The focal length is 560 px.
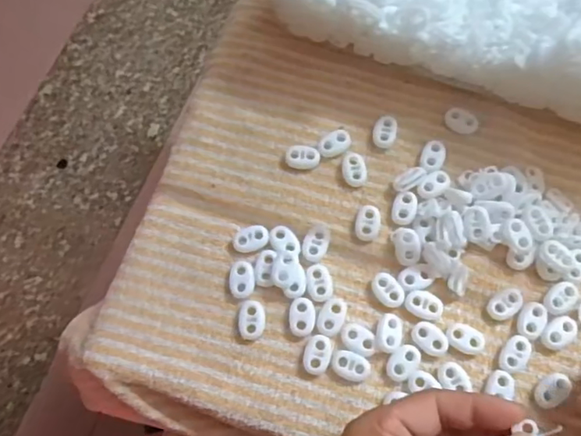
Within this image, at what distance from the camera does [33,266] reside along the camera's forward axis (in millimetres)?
874

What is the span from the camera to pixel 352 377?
31.2 centimetres

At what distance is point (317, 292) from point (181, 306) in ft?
0.27

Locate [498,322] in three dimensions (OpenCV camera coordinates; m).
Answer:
(0.122, 0.061, 0.319)

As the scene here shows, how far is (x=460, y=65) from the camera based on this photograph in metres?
0.33

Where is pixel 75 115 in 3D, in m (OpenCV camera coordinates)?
(-0.367, -0.176, 0.969)

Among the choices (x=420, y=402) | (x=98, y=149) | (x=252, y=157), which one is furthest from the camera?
(x=98, y=149)

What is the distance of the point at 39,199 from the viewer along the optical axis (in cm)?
91.7

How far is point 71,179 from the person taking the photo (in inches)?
36.19

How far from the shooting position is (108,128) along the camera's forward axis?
95.5cm

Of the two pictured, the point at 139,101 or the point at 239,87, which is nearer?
the point at 239,87

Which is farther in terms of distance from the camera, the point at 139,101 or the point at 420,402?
the point at 139,101

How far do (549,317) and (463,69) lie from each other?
0.513ft

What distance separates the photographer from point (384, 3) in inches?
12.98

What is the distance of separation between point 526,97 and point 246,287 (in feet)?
0.69

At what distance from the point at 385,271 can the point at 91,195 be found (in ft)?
2.28

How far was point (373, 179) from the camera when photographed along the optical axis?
357mm

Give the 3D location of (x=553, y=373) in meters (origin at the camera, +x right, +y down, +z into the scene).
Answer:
(0.150, 0.089, 0.311)

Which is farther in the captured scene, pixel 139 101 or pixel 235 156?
pixel 139 101

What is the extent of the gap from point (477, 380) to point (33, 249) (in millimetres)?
769

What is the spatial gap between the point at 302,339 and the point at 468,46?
198 mm

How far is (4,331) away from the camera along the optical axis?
33.09 inches

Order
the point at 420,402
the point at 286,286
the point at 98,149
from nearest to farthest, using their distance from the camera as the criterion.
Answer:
the point at 420,402 → the point at 286,286 → the point at 98,149
